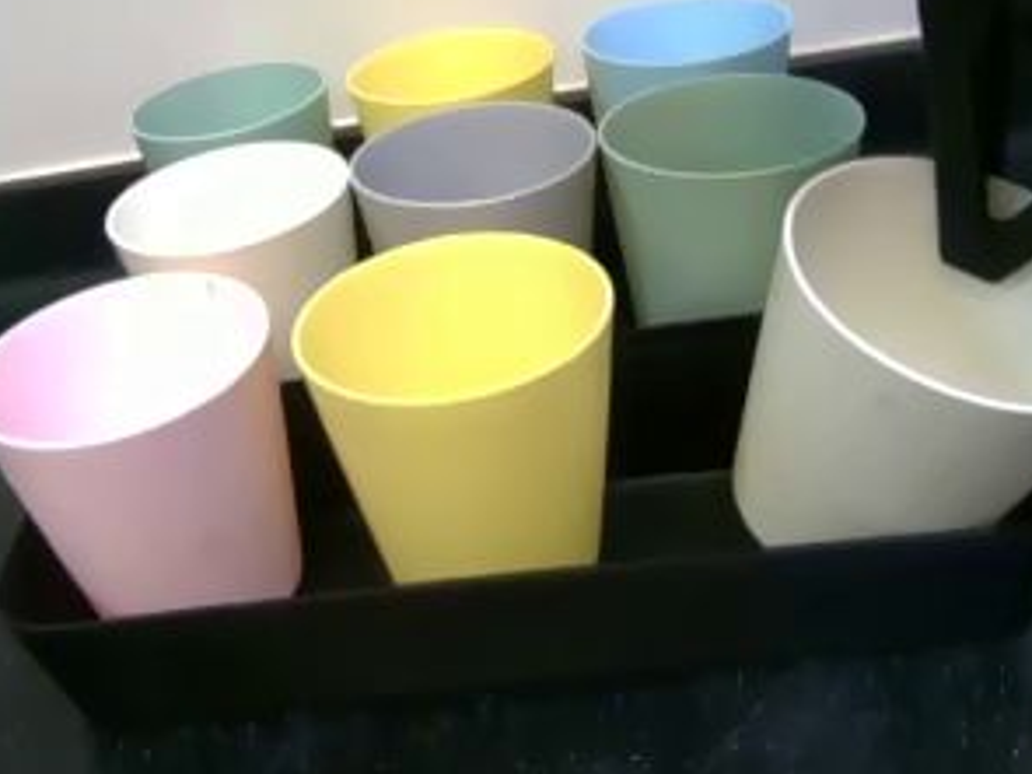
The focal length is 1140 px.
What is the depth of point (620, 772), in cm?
26.4
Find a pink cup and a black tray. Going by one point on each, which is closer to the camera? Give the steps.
Pink cup: at (120, 394), depth ≈ 31.8 cm
Black tray: at (694, 600), depth ≈ 26.9 cm
Depths: 26.9 < 31.8
Closer: black tray
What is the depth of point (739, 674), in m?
0.28
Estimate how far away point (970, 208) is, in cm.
24.0
